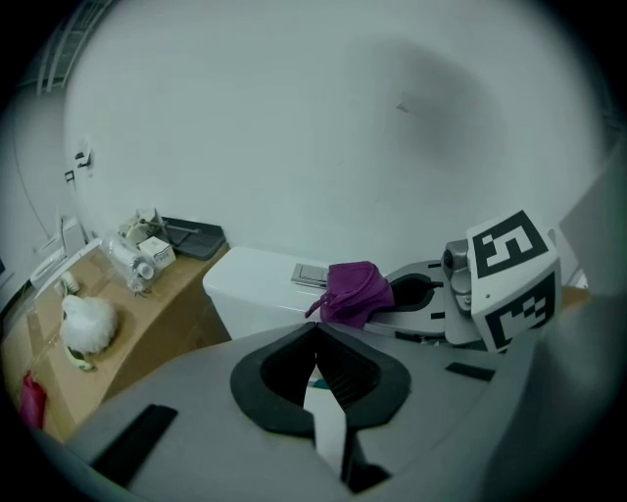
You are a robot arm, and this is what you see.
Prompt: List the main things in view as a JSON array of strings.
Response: ["purple fabric item", "white tank-like fixture", "white block with black-and-white markers", "brown cardboard-like surface", "clear plastic container", "small white box", "dark tray", "white plastic bundle", "pink-red item", "gripper", "white wall"]

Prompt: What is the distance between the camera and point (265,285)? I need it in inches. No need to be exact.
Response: 9 in

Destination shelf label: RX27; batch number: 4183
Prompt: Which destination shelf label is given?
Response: The destination shelf label is RX27.

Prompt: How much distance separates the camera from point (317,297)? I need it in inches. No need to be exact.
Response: 9 in

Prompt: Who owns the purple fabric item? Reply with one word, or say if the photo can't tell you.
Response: Unknown

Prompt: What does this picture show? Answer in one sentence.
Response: It is a fisheye view from a gripper in front of a white toilet tank with a purple fabric item on it, beside a cardboard-brown surface holding assorted objects and a white block with black-and-white markers.

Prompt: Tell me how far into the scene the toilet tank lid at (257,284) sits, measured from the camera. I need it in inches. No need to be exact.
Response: 9 in

